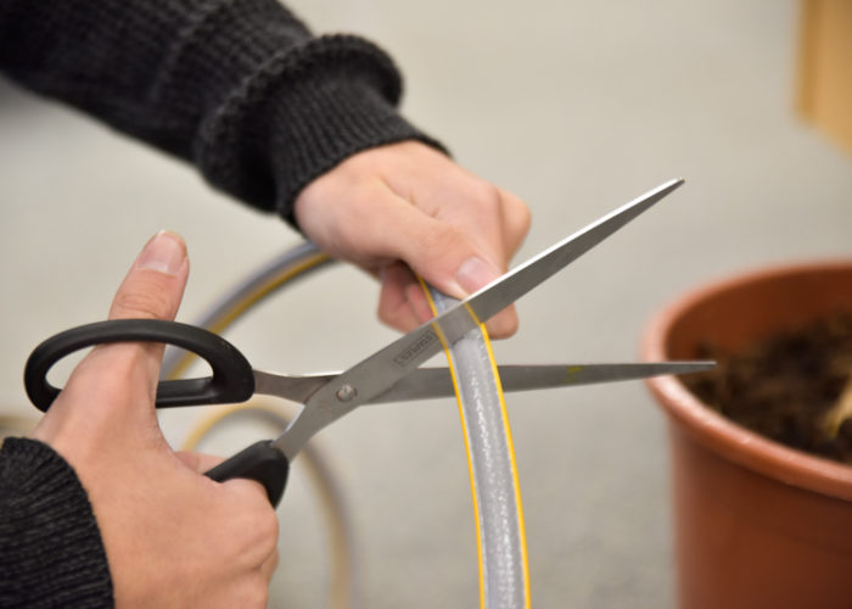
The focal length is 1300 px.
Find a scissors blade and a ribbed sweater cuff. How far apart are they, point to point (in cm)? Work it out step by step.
Scissors blade: pixel (510, 379), depth ≈ 47.4 cm
Ribbed sweater cuff: pixel (304, 121), depth ≈ 52.4 cm
Offset across the image ≈ 12.9 cm
Depth offset = 52.4 − 47.4 = 5.0 cm
Total distance = √(offset across the image² + depth offset²) = √(12.9² + 5.0²) = 13.8 cm
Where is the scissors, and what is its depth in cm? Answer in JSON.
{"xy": [365, 374], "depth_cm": 45.9}
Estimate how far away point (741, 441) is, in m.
0.531
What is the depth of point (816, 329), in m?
0.692
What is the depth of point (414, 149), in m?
0.518
